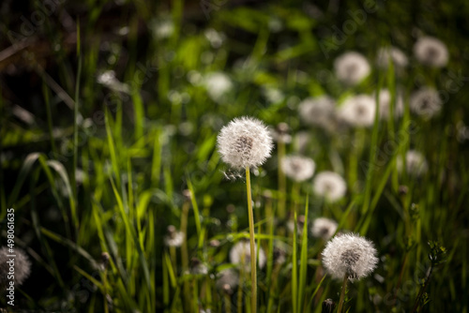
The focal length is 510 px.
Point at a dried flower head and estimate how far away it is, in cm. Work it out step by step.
Position in the image: (245, 142)
Opposite edges: (218, 144), (271, 141)
Apparent size = sqrt((271 - 218)**2 + (144 - 141)**2) = 53 px
Actual size ~ 4.5 cm
Distance from the camera = focal length * actual size / apparent size = 510 * 4.5 / 53 = 43.3 cm
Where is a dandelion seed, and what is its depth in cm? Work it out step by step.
Position in the image: (350, 257)
Opposite edges: (322, 254), (377, 258)
Apparent size = sqrt((377 - 322)**2 + (258 - 254)**2) = 55 px
Actual size ~ 4.5 cm
Distance from the camera = focal length * actual size / apparent size = 510 * 4.5 / 55 = 41.7 cm
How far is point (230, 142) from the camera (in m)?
0.429
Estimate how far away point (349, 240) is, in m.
0.425
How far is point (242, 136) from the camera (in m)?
0.432
